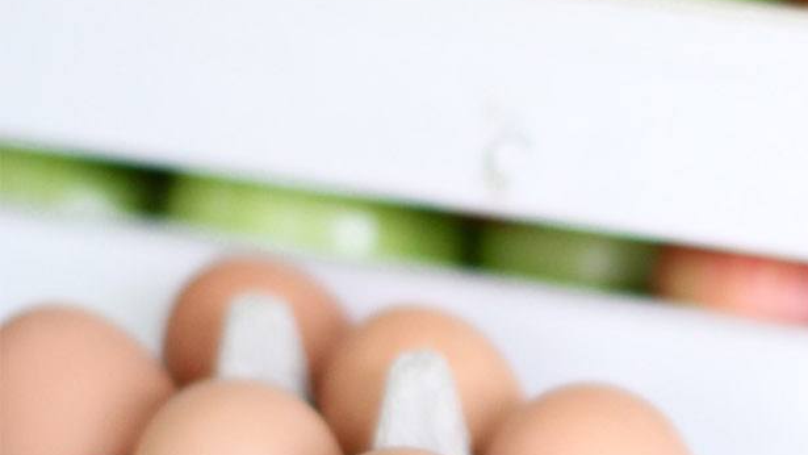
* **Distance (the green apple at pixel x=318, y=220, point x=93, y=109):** 6.0 cm
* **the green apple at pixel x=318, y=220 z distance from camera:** 80.0 cm
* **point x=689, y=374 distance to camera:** 74.9 cm
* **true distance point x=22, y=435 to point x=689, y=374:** 14.9 cm
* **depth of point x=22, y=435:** 71.4 cm
